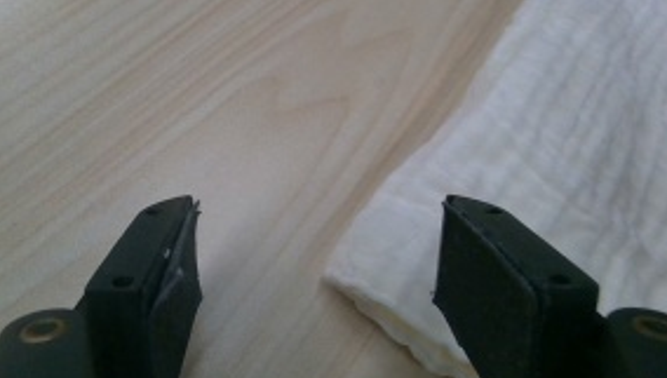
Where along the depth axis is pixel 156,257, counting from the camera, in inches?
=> The camera is 3.0 inches from pixel 156,257.
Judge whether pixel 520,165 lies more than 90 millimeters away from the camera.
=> yes
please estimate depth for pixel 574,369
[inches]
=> 3.0 inches from the camera.
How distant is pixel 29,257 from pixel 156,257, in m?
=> 0.063 meters or so.
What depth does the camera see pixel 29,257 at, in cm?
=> 11.7 centimeters, roughly.
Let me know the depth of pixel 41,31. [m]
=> 0.147 meters, roughly.
